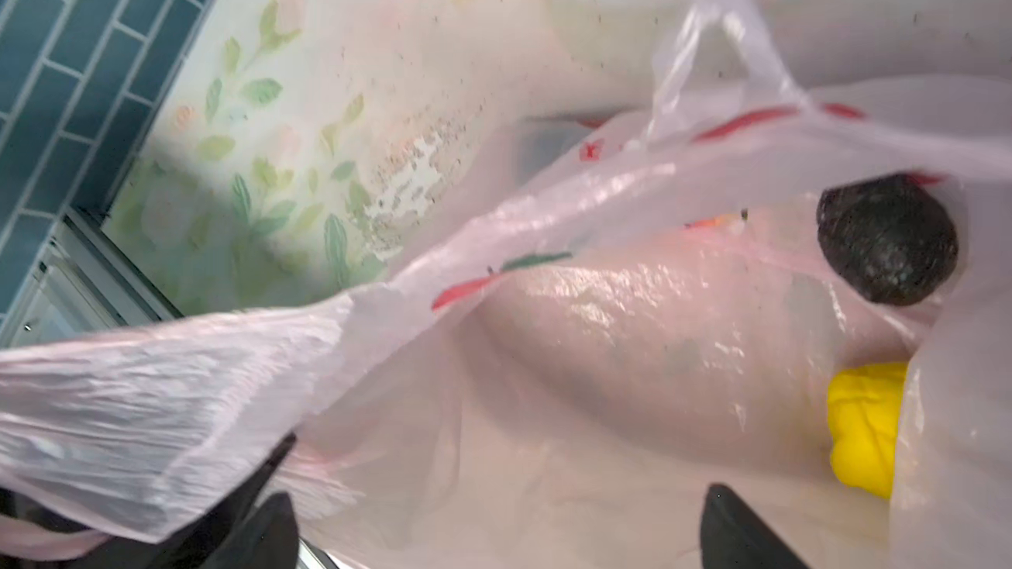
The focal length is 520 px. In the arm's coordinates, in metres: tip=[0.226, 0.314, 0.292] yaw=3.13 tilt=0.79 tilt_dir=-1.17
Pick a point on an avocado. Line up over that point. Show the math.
Avocado: at (887, 243)
Where the gripper would land: (643, 395)
Gap right in the picture ≈ 0.134 m
Gap up in the picture ≈ 0.080 m
Picture right, in the arm's axes = (cos(yaw), sin(yaw)) = (cos(3.13), sin(3.13)) = (-1.000, 0.012)
Picture up, in the arm's axes = (-sin(yaw), cos(yaw)) = (-0.012, -1.000)
Move = gap right × picture right + gap up × picture up = 0.134 × (-1.000, 0.012) + 0.080 × (-0.012, -1.000) = (-0.135, -0.078) m
Target = tip + move = (0.226, 0.314) + (-0.135, -0.078) = (0.091, 0.236) m
Length of the move = √((-0.135)² + (-0.078)²) = 0.156 m
Already lined up (within 0.02 m)? 0.156 ≥ 0.02, so no
